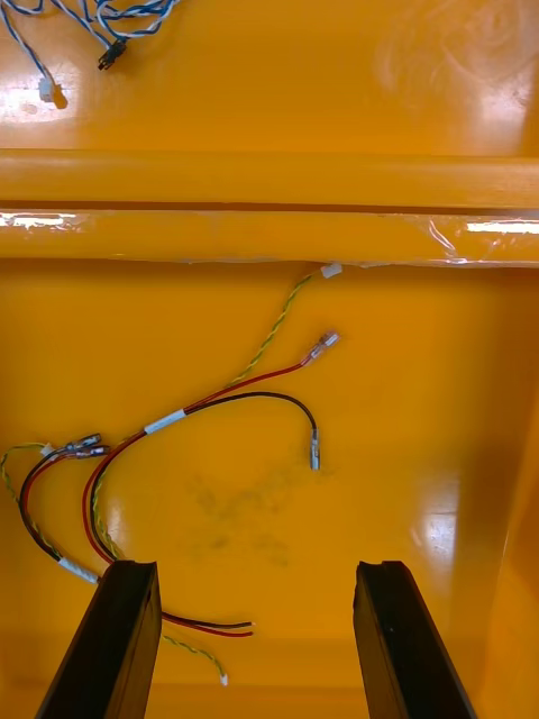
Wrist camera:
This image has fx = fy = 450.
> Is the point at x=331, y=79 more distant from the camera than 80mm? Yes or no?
yes
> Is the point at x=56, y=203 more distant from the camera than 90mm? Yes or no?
yes
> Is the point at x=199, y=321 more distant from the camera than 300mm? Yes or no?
no
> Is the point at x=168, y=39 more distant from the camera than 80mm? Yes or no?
yes
